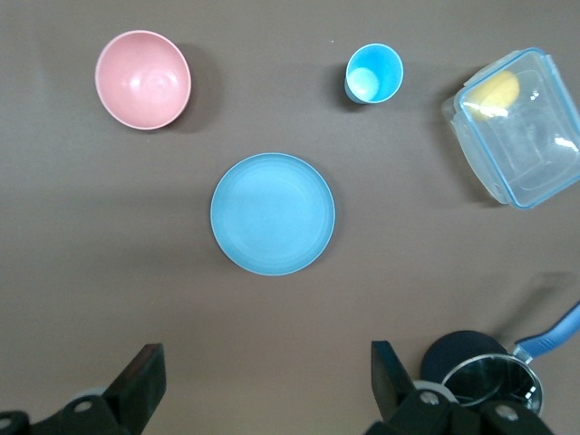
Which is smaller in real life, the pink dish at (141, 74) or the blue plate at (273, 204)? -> pink dish
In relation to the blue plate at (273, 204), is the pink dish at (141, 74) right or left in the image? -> left
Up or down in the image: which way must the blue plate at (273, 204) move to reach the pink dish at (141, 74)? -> up
